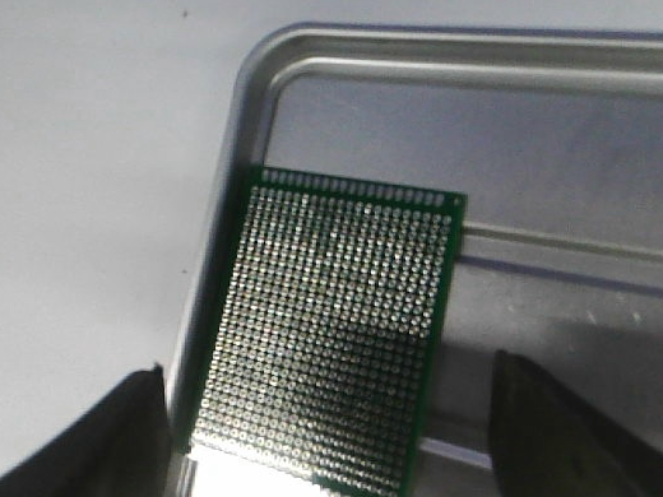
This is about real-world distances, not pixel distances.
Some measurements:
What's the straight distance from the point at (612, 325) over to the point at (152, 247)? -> 12.5 cm
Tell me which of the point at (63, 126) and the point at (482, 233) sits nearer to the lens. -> The point at (482, 233) is closest.
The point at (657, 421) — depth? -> About 13.7 cm.
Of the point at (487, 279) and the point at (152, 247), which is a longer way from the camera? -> Probably the point at (152, 247).
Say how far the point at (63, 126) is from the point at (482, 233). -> About 13.9 cm.
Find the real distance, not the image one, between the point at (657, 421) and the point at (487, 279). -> I get 4.5 cm.
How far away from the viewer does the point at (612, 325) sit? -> I'd estimate 14.2 cm.
